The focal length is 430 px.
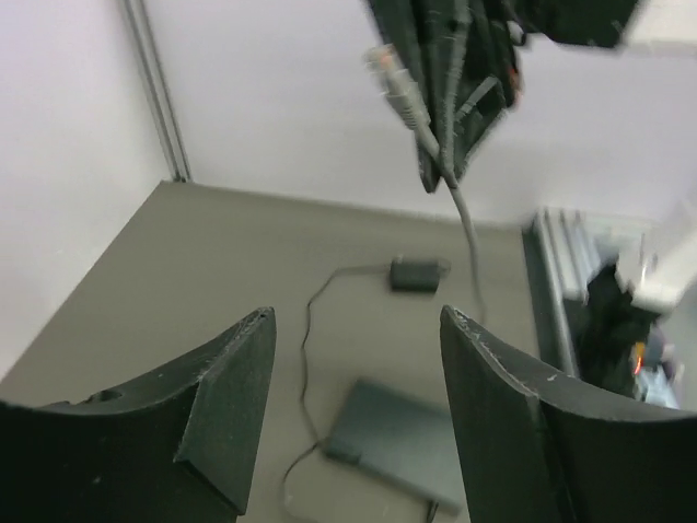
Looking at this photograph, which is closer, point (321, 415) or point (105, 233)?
point (321, 415)

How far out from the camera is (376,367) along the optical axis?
58.4 cm

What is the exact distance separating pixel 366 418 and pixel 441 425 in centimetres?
9.0

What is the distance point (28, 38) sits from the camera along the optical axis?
52.5 centimetres

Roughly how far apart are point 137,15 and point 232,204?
334 mm

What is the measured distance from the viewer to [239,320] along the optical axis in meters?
0.63

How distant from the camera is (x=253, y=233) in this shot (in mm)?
762

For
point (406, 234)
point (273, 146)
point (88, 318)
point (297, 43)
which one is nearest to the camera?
point (88, 318)

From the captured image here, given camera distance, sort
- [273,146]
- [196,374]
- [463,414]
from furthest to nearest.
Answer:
[273,146], [463,414], [196,374]

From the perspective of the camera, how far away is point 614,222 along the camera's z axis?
0.80m

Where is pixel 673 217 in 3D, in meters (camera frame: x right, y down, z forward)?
(0.346, -0.047, 0.446)

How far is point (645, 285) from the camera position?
1.541 feet

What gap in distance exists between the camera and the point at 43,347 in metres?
0.59

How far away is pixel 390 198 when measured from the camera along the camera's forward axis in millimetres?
862

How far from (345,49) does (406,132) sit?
17.4 centimetres

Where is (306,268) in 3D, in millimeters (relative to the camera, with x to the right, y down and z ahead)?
(-69, 12, 707)

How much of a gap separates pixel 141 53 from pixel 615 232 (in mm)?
895

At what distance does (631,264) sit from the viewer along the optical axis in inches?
19.35

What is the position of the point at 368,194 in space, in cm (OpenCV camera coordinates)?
(4.0, -13.6, 86.4)

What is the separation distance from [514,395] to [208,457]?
61 millimetres

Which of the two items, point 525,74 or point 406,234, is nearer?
point 525,74

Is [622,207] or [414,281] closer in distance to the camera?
[414,281]

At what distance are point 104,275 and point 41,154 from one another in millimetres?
204
